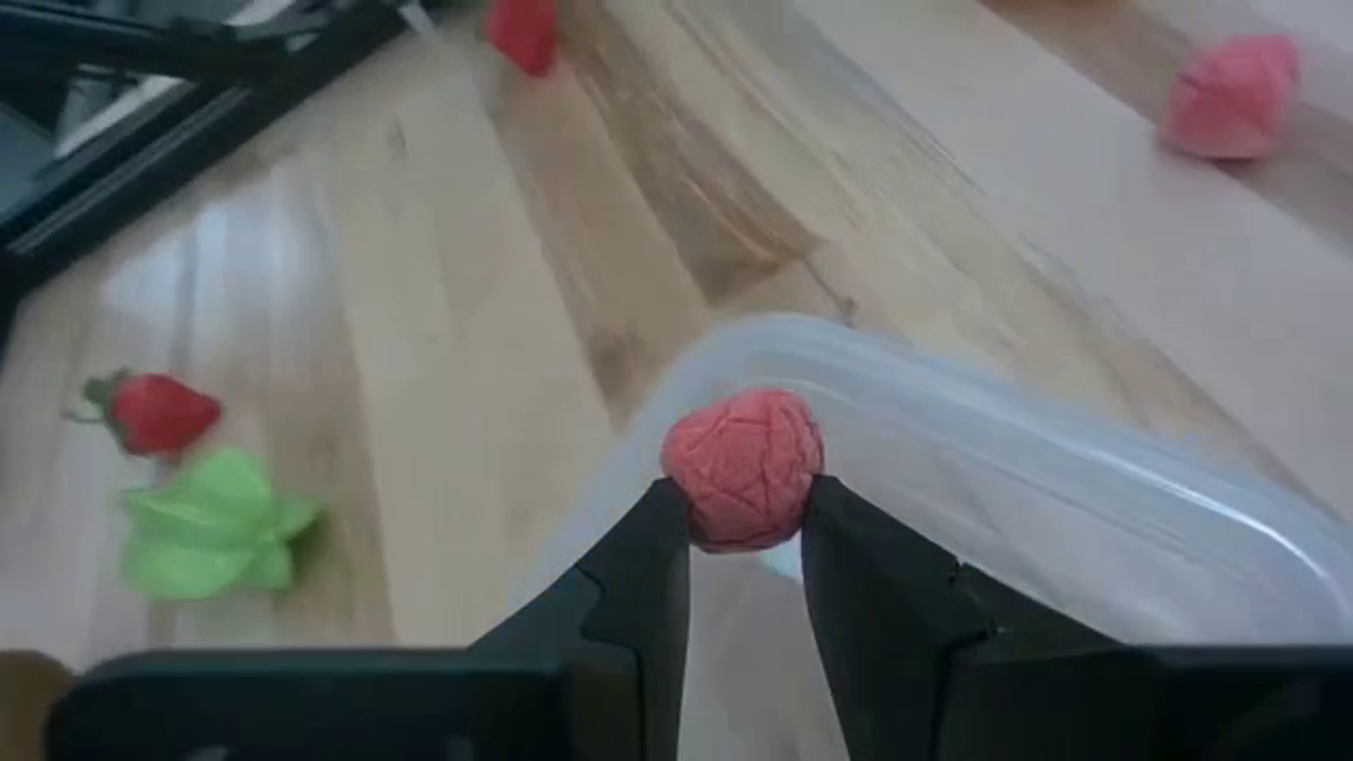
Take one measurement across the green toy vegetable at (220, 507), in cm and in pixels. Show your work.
Physical span ≈ 4.5 cm
Edge pixels: (220, 451), (220, 590)
Span in the image = 590 − 451 = 139 px
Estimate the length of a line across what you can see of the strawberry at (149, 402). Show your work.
Physical span ≈ 3.2 cm
Edge pixels: (126, 450), (164, 374)
Span in the image = √((164 − 126)² + (450 − 374)²) = 85 px
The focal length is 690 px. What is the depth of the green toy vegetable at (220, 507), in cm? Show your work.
Depth = focal length × physical span / span in the image = 690 × 4.5 / 139 = 22.3 cm
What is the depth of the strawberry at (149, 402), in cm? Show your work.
Depth = focal length × physical span / span in the image = 690 × 3.2 / 85 = 26.0 cm
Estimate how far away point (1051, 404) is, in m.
0.17
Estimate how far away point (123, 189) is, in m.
0.40
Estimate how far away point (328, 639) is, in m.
0.22
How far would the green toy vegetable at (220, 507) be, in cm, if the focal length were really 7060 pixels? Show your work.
Depth = focal length × physical span / span in the image = 7060 × 4.5 / 139 = 228.6 cm
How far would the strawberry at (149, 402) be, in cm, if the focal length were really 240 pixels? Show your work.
Depth = focal length × physical span / span in the image = 240 × 3.2 / 85 = 9.0 cm
